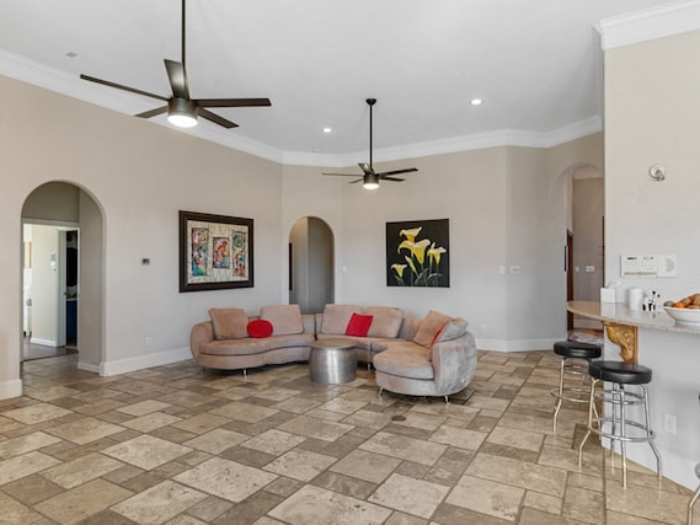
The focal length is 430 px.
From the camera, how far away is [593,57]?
14.3 ft

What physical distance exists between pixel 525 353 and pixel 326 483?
16.0ft

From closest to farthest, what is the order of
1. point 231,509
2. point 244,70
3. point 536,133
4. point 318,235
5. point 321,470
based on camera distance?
point 231,509 → point 321,470 → point 244,70 → point 536,133 → point 318,235

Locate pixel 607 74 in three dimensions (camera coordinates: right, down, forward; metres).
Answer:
(2.20, -1.61, 3.64)

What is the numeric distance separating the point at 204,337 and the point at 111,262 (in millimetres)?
1510

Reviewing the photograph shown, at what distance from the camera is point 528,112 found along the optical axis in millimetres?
6034

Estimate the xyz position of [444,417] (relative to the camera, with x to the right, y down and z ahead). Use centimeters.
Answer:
(90, 147, 407)

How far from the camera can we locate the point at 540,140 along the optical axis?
6978 mm

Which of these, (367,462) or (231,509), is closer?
(231,509)

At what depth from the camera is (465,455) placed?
10.7ft

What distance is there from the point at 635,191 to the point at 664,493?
7.33 ft

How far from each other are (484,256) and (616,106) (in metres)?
3.70

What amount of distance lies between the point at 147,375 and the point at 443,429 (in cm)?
386

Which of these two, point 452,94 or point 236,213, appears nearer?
point 452,94

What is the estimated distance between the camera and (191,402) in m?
4.53

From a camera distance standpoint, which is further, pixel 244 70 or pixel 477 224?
pixel 477 224

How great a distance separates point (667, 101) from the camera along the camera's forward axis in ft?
11.1

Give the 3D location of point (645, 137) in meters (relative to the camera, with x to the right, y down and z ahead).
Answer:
(2.41, -1.02, 3.46)

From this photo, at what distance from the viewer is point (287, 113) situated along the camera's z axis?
6116 mm

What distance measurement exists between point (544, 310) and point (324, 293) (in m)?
4.83

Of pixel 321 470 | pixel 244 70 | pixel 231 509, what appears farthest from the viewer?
pixel 244 70

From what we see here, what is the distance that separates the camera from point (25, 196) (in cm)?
475

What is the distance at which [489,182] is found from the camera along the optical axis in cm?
703
